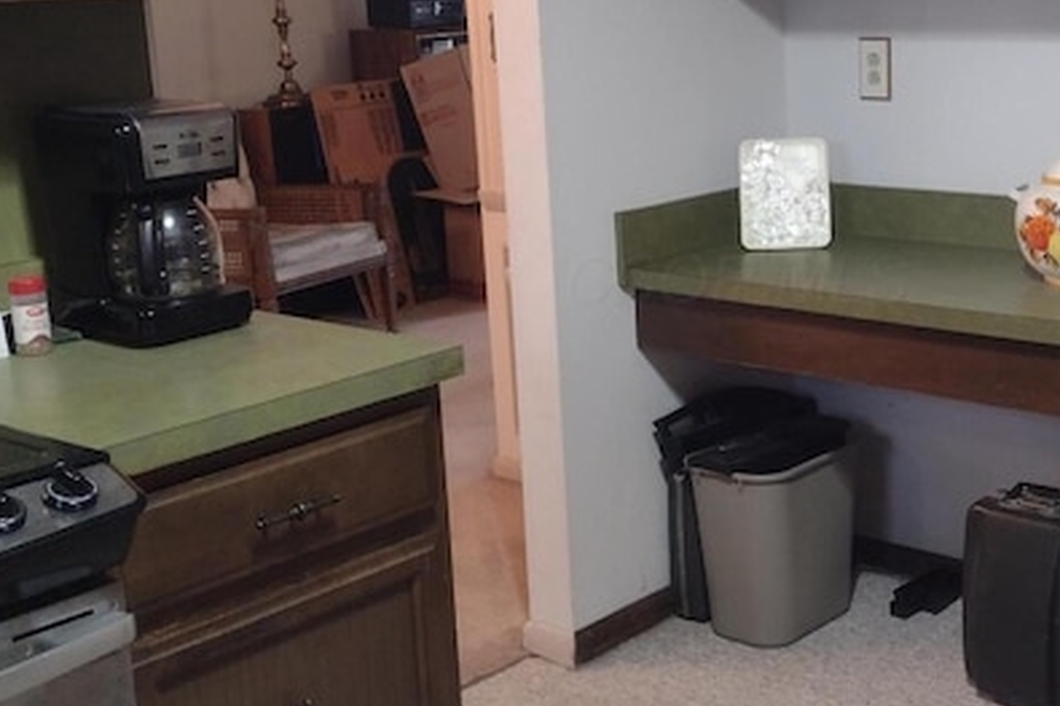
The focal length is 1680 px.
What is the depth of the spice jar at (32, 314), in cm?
232.2
